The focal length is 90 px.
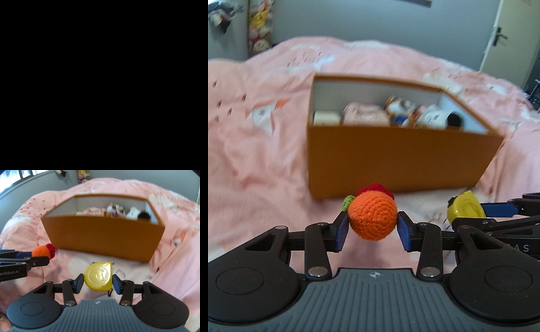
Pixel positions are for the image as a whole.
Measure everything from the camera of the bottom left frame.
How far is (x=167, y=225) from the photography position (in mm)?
268

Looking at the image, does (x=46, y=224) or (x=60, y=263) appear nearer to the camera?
(x=46, y=224)

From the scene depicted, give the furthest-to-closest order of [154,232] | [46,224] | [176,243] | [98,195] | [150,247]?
[98,195], [176,243], [46,224], [150,247], [154,232]

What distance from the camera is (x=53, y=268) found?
241 millimetres

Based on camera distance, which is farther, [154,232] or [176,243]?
[176,243]

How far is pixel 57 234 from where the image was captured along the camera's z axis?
0.234 metres

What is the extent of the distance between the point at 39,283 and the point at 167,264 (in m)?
0.322

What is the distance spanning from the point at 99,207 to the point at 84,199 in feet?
0.241

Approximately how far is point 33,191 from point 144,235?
1.625m

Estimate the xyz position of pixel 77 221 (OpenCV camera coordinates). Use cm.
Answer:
(-4.4, -7.2, 18.5)

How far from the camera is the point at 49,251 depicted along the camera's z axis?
175 mm

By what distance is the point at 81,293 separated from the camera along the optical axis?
19.9cm

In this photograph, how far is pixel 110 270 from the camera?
13.8 centimetres

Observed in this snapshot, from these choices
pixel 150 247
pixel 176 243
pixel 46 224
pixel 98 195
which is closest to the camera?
pixel 150 247

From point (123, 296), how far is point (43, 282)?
0.228 metres

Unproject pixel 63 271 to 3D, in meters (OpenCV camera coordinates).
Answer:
(-0.091, 0.042, 0.234)

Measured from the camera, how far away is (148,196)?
40.2 centimetres

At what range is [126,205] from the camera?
0.316 metres

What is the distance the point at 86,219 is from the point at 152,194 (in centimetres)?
51.0

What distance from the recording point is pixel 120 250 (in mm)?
217

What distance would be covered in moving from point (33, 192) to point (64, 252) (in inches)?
57.98

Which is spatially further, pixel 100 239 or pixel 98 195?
pixel 98 195

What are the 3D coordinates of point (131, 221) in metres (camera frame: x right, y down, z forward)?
(0.060, -0.061, 0.156)
